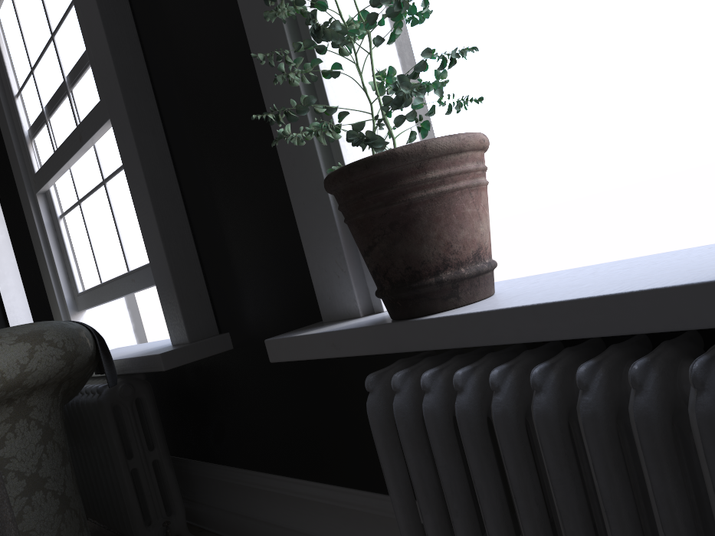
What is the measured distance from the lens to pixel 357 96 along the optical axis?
193 centimetres

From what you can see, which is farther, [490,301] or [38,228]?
[38,228]

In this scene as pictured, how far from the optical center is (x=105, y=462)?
305 cm

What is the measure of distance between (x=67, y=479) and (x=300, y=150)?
1.44 m

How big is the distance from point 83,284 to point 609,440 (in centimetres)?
347

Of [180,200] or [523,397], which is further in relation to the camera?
[180,200]

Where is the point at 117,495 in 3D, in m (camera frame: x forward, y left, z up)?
(2.99, 1.06, -1.01)

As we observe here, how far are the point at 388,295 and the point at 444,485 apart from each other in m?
0.40

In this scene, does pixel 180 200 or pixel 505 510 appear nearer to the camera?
pixel 505 510

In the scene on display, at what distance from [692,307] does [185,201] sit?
2155mm

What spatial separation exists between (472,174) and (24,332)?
4.73 feet

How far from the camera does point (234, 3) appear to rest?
7.15 ft

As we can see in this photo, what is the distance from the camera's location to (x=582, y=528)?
1086 millimetres

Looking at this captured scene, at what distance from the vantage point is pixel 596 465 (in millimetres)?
1016

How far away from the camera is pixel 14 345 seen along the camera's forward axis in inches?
77.6

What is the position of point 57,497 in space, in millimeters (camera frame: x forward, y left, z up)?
(2225, 988, -757)

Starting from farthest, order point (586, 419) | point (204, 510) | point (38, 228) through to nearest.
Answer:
point (38, 228) → point (204, 510) → point (586, 419)

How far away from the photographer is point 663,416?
95 cm

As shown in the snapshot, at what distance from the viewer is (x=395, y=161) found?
4.36 feet

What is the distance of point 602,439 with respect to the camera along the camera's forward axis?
1012mm

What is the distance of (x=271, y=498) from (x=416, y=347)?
153cm

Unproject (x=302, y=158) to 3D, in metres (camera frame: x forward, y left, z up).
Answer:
(1.84, 0.15, 0.30)

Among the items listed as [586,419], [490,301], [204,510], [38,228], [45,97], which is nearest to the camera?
[586,419]
